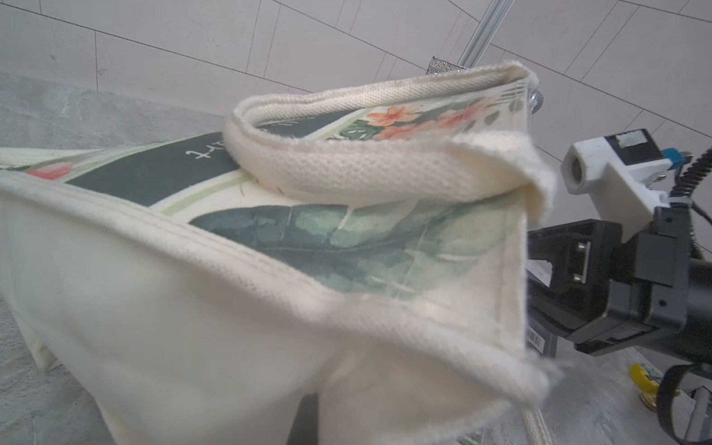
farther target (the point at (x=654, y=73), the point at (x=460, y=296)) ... The point at (x=654, y=73).
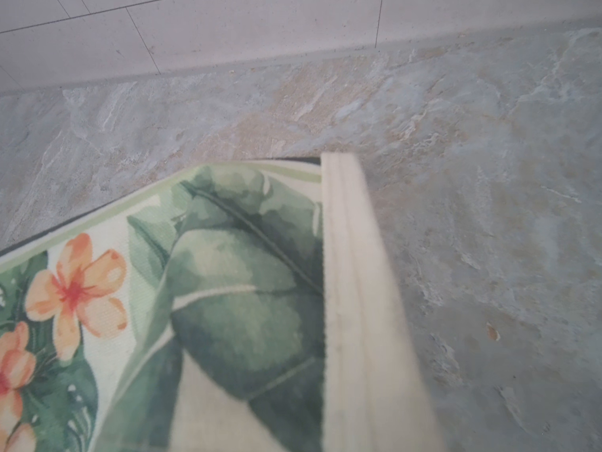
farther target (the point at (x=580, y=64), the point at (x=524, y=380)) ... The point at (x=580, y=64).
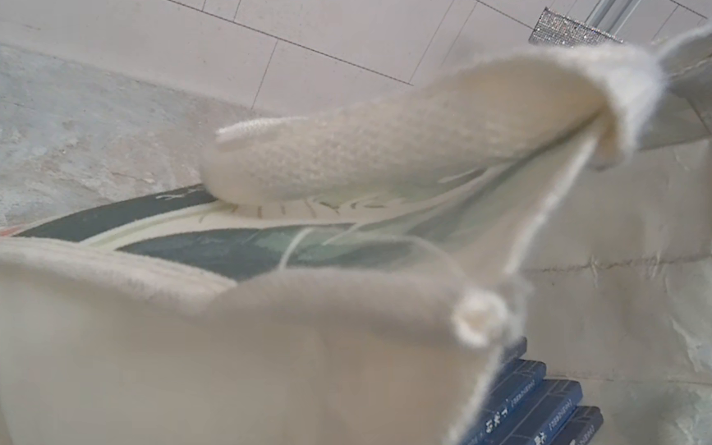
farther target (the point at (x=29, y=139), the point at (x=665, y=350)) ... The point at (x=29, y=139).
